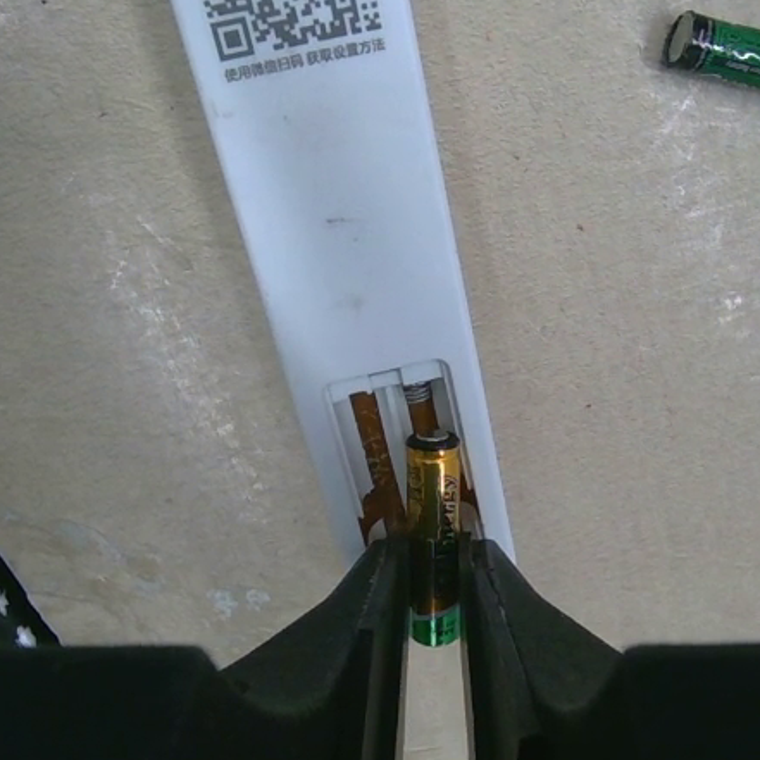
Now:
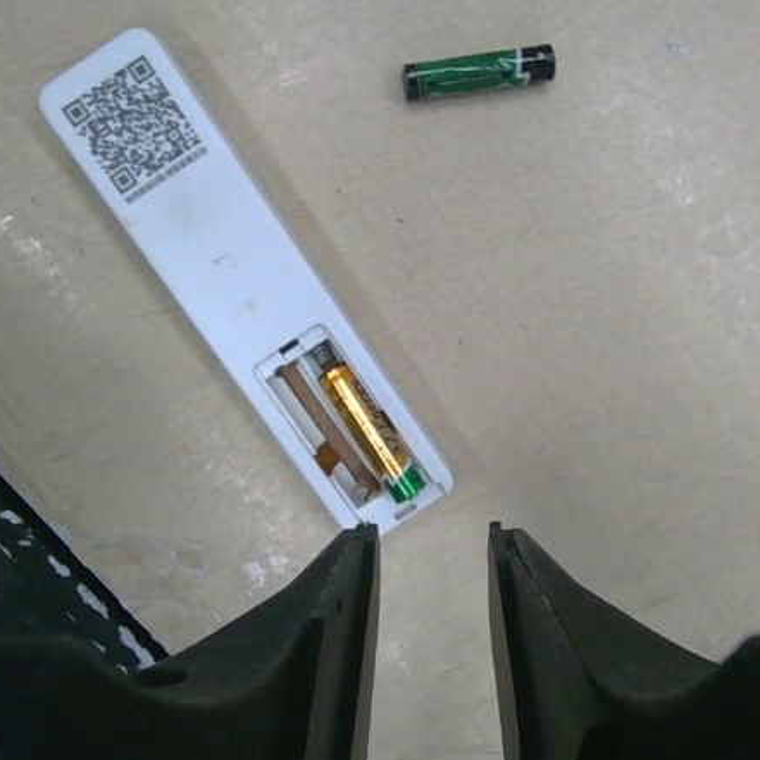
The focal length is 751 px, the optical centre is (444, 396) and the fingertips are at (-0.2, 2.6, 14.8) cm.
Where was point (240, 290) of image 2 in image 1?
[349, 276]
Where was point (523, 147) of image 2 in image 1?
out of view
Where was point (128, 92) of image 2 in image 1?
out of view
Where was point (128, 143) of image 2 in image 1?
out of view
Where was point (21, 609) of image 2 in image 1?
out of view
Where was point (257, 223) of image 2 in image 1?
[416, 189]
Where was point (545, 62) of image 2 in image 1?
out of view
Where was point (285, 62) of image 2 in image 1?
out of view
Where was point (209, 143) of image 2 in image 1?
[391, 37]
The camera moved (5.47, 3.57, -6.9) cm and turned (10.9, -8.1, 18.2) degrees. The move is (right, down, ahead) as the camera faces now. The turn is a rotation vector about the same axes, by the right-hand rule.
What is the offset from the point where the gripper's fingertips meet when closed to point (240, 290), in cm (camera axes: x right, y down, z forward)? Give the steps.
Same point in image 1: (349, 276)
Lens distortion: small
Corrected for the turn = (349, 276) rotated by (-10.9, 8.1, -18.2) degrees = (445, 437)
Parallax in x = 445 - 240 = 205 px
Pixels from centre = 445 - 444 = 1 px
Depth = (focal length * move right - pixels from centre * move ahead) / parallax = (751 * 5.47 - 1 * (-6.9)) / 205 = (4107.97 - (-6.9)) / 205 = 4114.87 / 205 = 20.1 cm
Right of the camera = (x - centre x) * depth / focal length = (240 - 444) * 20.1 / 751 = -5.5 cm
Down from the camera = (y - centre y) * depth / focal length = (290 - 396) * 20.1 / 751 = -2.8 cm
From the fingertips = (right, down, depth) - fingertips = (-5.5, -2.8, 20.1) - (-0.2, 2.6, 14.8) = (-5.3, -5.4, 5.3) cm
Would closing now pinch that exact spot? no
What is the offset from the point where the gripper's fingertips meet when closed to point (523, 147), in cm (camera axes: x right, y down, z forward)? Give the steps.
Same point in image 1: out of view, so can't triangulate
Depth by eye: about 22.1 cm
Right of the camera = (x - centre x) * depth / focal length = (523 - 444) * 22.1 / 751 = 2.3 cm
Down from the camera = (y - centre y) * depth / focal length = (147 - 396) * 22.1 / 751 = -7.3 cm
From the fingertips = (right, down, depth) - fingertips = (2.3, -7.3, 22.1) - (-0.2, 2.6, 14.8) = (2.5, -9.9, 7.3) cm
Would closing now pinch that exact spot? no
